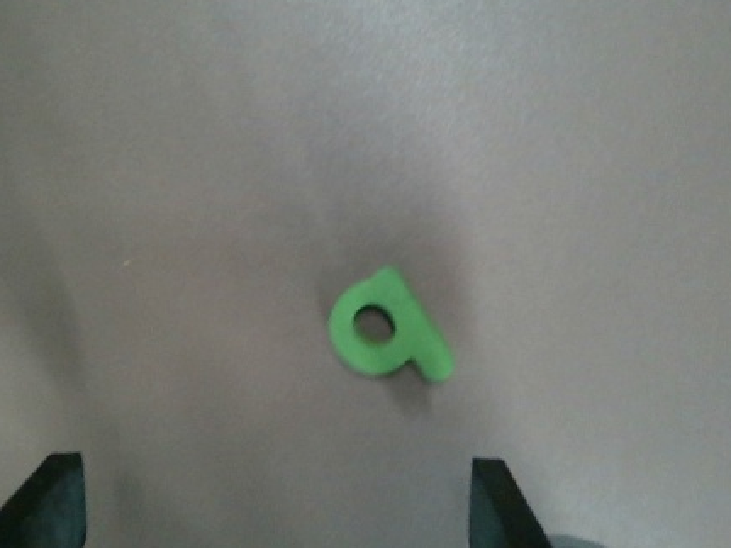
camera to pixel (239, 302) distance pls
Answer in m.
0.177 m
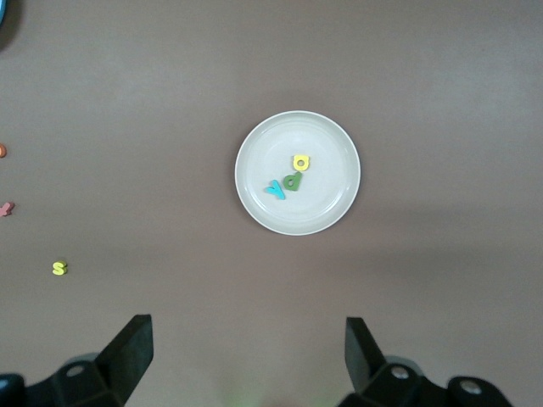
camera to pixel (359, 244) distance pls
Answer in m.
0.567 m
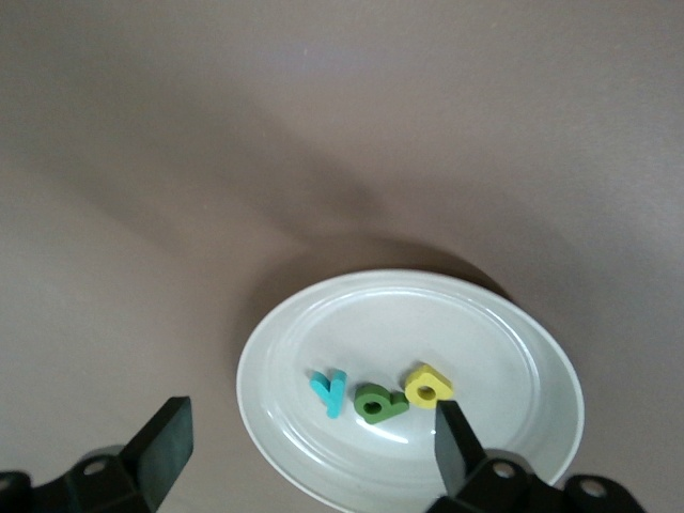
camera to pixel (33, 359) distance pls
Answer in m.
0.313 m
